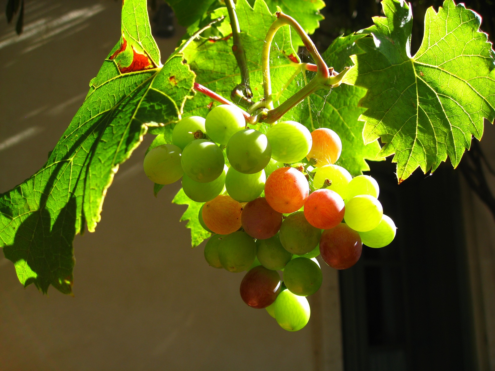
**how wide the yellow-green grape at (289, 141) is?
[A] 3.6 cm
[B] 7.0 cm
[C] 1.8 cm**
C

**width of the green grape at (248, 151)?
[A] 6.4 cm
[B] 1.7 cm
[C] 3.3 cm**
B

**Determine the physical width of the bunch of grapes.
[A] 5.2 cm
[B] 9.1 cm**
B

